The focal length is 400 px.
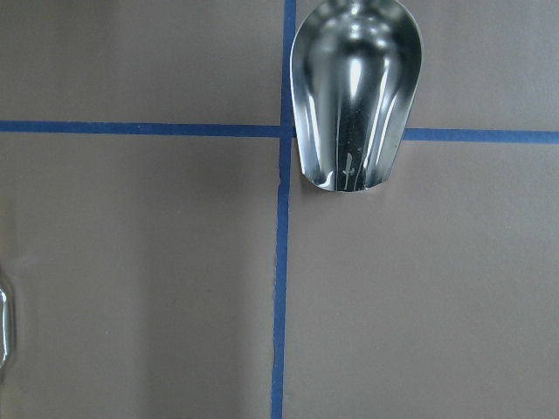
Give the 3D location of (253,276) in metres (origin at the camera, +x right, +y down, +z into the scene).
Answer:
(-0.023, 0.059, 0.349)

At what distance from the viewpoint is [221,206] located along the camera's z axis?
0.348 metres

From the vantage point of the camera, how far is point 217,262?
350 millimetres

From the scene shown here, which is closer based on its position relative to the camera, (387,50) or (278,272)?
(387,50)

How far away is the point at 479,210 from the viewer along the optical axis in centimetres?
33.7

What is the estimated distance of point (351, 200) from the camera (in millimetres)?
342

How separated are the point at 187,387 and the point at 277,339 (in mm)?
91

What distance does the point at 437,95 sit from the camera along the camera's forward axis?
0.336 m

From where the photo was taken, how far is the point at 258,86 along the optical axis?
1.125 feet

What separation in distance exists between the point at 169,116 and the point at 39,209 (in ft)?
0.465

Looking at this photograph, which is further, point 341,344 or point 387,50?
point 341,344

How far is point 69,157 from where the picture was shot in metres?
0.353

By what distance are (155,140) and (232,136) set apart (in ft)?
0.220

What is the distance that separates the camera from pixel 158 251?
35.2 cm

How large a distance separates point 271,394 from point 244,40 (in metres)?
0.306

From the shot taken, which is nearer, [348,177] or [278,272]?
[348,177]

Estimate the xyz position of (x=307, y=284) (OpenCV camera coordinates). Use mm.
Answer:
(23, 65, 347)

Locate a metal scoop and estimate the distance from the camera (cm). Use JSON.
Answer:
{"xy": [354, 92], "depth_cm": 30.8}
